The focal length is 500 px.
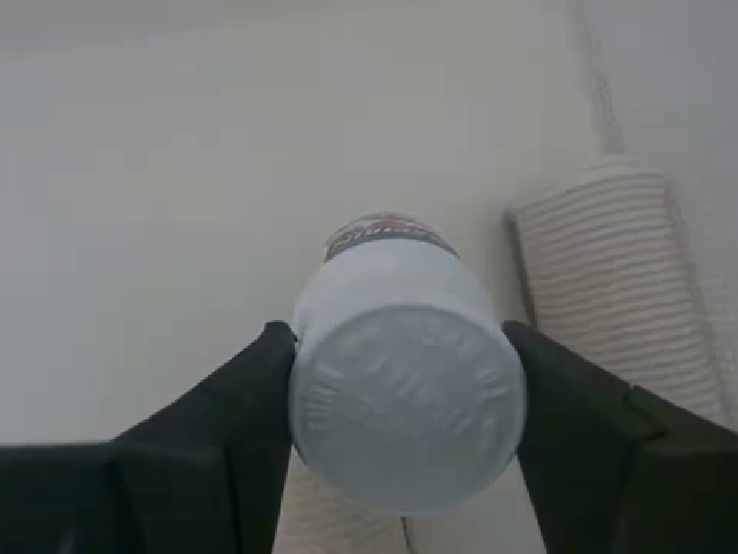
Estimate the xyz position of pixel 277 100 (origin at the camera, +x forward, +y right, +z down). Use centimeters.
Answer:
(19.5, -3.6, -7.0)

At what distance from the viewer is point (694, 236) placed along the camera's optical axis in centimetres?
16.3

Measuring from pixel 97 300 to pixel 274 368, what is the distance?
0.414 feet

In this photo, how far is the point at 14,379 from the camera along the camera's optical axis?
0.172 meters

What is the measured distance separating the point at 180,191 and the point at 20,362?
0.085m

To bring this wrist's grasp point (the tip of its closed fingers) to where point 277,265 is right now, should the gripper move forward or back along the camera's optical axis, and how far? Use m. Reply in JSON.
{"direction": "forward", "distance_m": 0.076}

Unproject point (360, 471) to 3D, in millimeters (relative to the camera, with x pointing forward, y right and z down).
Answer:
(83, -1, 32)

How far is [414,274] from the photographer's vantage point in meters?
0.084

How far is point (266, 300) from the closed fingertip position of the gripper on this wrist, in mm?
85

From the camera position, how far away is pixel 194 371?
0.176 metres

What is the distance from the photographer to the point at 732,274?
156 millimetres

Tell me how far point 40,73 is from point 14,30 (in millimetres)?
19

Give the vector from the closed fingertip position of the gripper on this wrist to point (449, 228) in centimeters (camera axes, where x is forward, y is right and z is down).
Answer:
(8.1, 2.5, -3.7)

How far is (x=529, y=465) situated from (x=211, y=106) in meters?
0.171

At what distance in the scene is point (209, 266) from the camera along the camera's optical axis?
0.601ft

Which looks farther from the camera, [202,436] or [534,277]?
[534,277]

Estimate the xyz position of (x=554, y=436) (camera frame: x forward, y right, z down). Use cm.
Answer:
(7.7, 2.8, 2.4)

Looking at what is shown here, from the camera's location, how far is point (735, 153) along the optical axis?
15.4 centimetres

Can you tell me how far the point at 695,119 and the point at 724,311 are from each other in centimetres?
6.2

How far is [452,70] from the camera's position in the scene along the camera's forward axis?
7.90 inches

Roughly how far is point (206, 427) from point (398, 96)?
0.166m

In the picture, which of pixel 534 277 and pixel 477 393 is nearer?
pixel 477 393

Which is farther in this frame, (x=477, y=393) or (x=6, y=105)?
(x=6, y=105)

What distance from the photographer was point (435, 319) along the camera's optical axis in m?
0.076

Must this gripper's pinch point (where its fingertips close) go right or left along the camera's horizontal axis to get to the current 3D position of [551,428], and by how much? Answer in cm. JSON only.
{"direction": "right", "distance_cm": 2.3}
